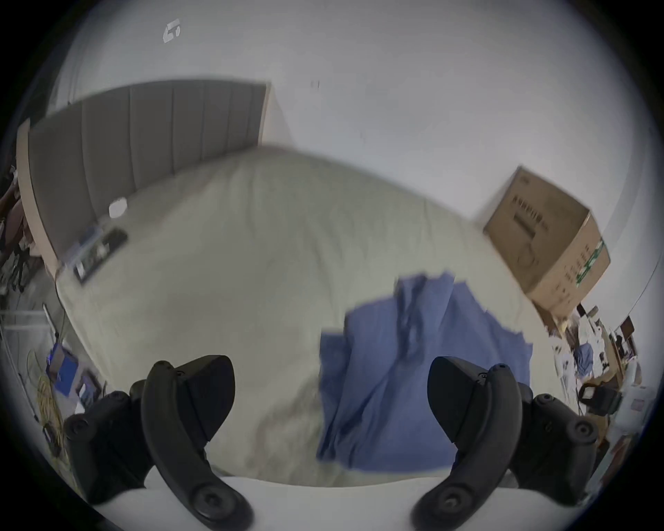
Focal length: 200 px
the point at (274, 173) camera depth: 60.5 cm
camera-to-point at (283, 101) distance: 82.6 cm
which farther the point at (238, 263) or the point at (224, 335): the point at (238, 263)
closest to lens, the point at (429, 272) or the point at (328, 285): the point at (328, 285)
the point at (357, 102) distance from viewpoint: 77.8 cm
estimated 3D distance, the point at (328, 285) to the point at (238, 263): 15.9 cm
